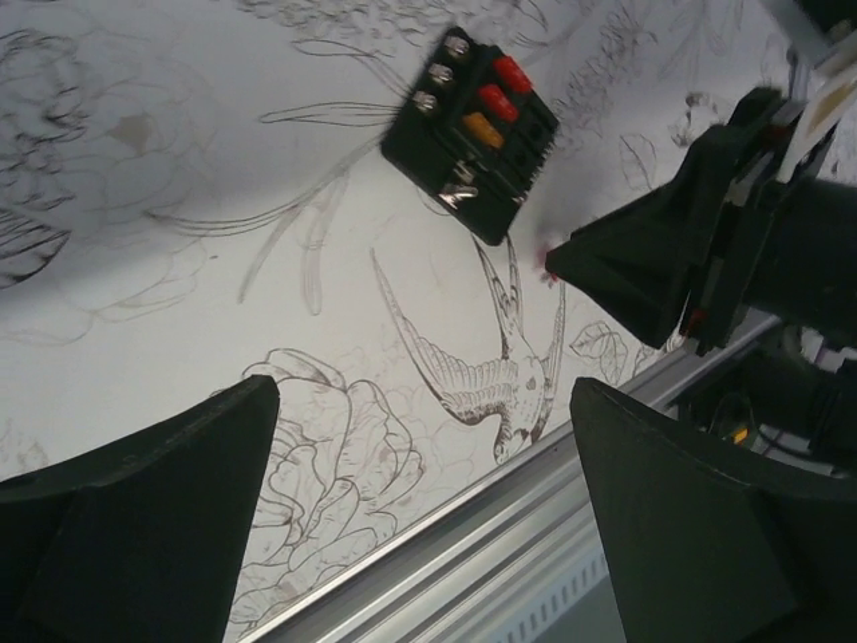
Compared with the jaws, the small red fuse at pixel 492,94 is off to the right.
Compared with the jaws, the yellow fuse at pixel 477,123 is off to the right.
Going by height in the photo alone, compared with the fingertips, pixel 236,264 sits higher.
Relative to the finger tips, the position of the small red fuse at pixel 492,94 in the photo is higher.
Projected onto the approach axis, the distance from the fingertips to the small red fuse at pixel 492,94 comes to 143 mm.
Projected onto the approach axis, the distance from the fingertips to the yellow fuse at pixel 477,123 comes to 131 mm.
